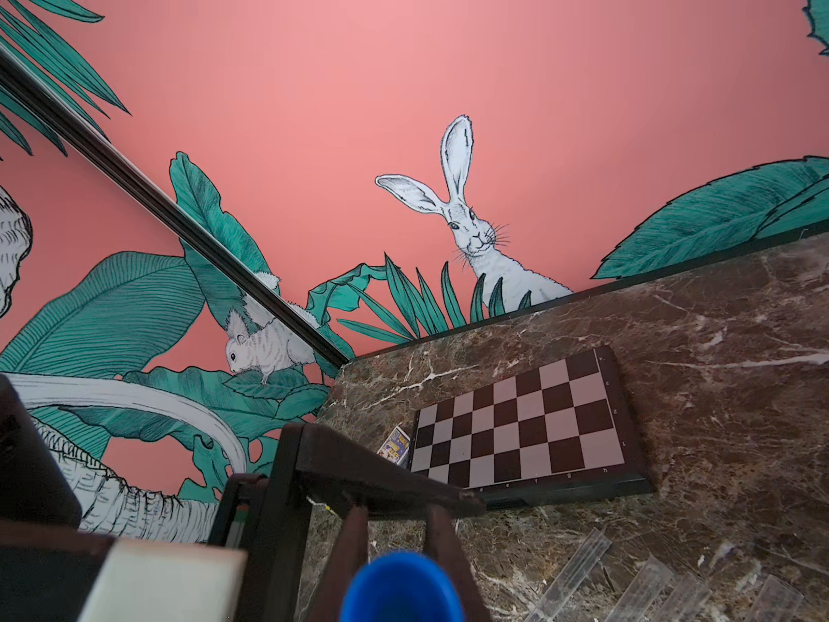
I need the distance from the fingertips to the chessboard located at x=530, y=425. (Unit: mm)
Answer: 340 mm
